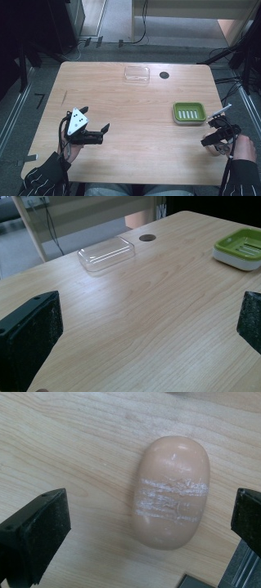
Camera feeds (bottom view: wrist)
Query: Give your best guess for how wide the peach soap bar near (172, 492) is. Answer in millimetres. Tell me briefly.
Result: In reality, the peach soap bar near (172, 492) is 55 mm wide.
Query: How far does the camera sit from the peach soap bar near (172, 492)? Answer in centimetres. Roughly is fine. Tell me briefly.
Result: Along the camera's viewing axis, the peach soap bar near (172, 492) is 13 cm out.
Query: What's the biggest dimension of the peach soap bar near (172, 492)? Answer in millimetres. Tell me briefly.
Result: Along its longest axis, the peach soap bar near (172, 492) measures 87 mm.
